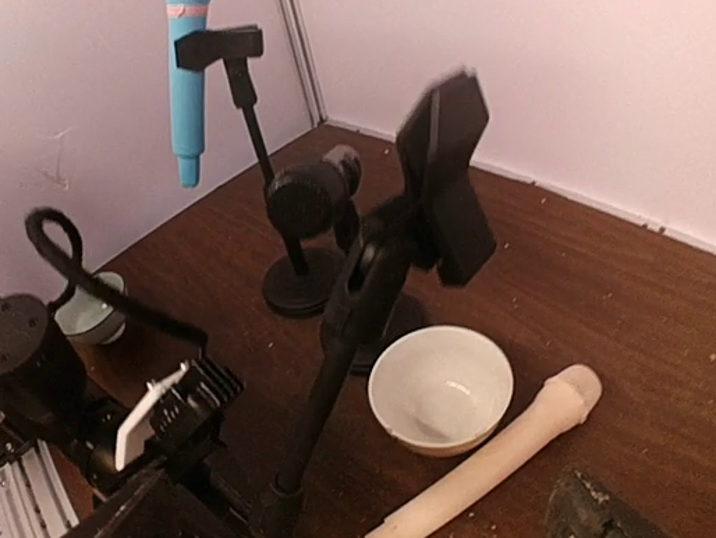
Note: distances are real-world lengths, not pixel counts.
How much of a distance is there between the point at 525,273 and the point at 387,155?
35.1 centimetres

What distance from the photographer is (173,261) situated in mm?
665

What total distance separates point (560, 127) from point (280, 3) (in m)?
0.571

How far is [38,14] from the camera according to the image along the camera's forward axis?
0.515 m

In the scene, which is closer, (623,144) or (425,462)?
(425,462)

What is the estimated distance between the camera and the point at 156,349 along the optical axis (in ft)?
1.771

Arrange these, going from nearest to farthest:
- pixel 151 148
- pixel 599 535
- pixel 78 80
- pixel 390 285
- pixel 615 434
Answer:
pixel 599 535, pixel 390 285, pixel 615 434, pixel 78 80, pixel 151 148

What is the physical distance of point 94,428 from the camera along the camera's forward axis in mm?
252

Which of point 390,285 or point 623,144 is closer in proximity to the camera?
point 390,285

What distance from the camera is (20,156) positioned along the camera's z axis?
585 millimetres

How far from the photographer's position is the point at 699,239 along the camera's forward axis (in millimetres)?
507

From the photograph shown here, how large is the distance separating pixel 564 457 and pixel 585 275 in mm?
229

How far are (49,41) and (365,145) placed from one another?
22.17 inches

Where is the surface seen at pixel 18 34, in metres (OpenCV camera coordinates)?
(-0.498, -0.338, 0.507)

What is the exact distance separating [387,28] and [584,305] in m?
0.521

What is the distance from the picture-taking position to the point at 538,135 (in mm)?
620

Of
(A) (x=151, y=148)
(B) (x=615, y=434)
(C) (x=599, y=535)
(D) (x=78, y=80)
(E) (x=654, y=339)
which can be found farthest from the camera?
(A) (x=151, y=148)

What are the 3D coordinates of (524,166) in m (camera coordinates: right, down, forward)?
(0.250, -0.151, 0.667)

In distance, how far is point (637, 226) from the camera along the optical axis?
541mm

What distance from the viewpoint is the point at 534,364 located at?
434mm

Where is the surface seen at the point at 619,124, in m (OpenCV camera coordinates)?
(0.332, -0.179, 0.517)

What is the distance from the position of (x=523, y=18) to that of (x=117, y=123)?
0.635 meters
